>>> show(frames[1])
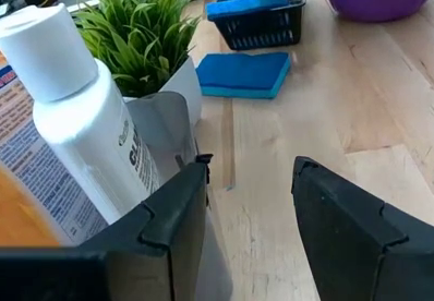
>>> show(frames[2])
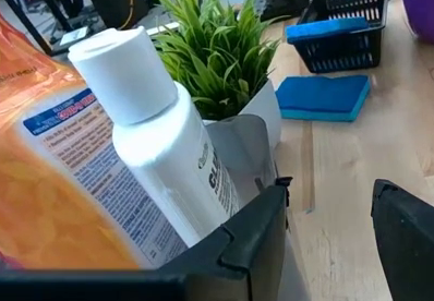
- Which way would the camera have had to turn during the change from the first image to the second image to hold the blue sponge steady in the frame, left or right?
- Right
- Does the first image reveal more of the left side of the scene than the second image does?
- No
